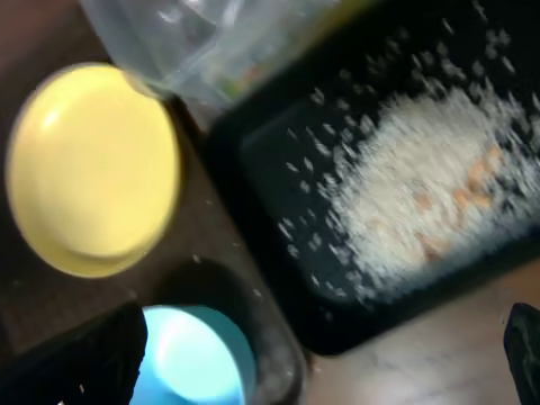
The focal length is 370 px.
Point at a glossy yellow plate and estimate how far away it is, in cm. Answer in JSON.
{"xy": [92, 162], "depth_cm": 33.6}
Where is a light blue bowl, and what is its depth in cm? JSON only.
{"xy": [197, 371], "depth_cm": 30.6}
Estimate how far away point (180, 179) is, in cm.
30.5
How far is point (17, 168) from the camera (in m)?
0.341
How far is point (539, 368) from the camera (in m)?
0.078
